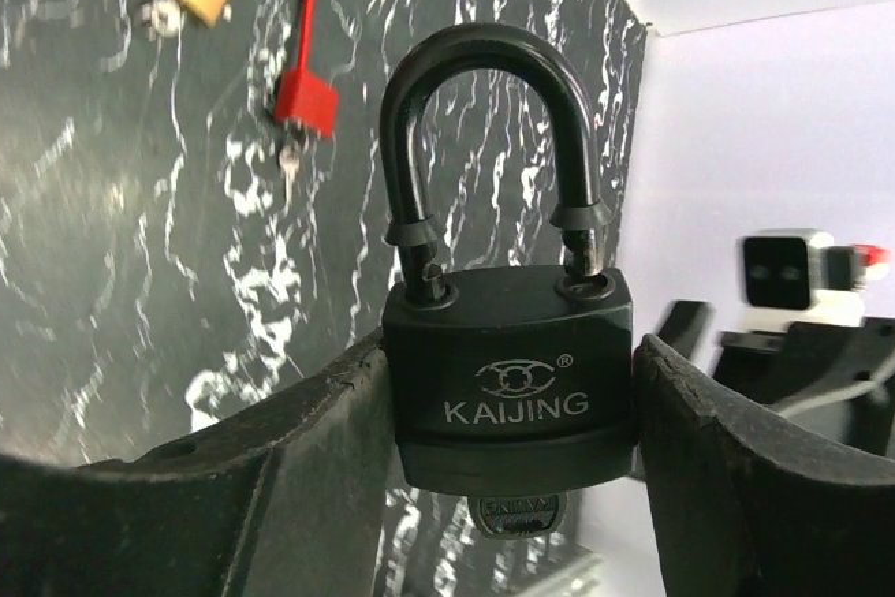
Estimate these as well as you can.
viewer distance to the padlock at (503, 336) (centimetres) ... 11.8
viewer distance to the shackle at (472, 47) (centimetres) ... 10.4
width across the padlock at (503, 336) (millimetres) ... 42
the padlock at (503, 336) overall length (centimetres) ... 9.7
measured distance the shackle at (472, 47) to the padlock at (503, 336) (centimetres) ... 5.4
